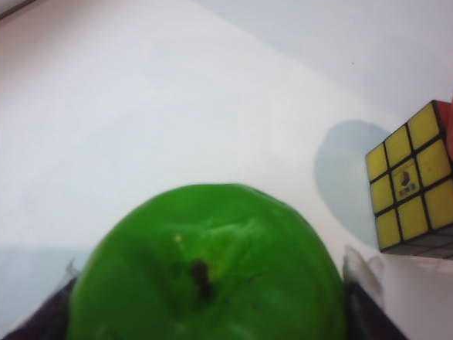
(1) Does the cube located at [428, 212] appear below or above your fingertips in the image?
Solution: Above
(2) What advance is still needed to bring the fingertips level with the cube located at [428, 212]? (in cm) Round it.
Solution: Around 5 cm
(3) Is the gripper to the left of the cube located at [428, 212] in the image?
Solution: Yep
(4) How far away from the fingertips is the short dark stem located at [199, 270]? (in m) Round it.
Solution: Around 0.01 m
